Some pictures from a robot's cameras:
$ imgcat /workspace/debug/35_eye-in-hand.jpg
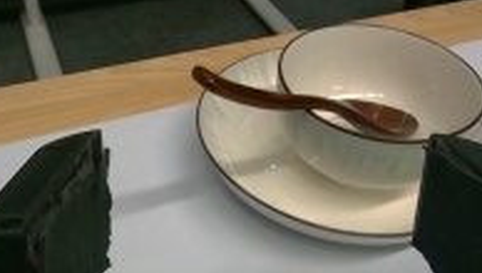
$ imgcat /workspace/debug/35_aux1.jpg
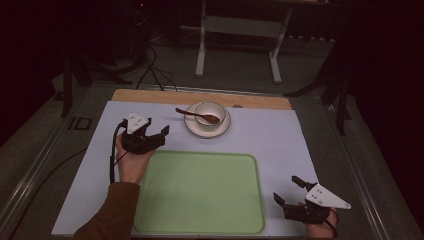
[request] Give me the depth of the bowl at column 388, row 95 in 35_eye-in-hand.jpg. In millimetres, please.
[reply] 352
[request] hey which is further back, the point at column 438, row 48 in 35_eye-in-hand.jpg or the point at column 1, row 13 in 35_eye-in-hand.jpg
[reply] point at column 1, row 13 in 35_eye-in-hand.jpg
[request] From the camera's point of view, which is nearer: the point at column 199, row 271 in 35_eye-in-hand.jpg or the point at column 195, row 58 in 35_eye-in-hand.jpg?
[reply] point at column 199, row 271 in 35_eye-in-hand.jpg
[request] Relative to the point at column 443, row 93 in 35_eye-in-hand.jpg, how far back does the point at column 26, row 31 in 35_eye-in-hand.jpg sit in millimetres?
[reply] 1301
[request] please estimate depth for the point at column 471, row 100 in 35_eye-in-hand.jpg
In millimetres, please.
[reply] 307
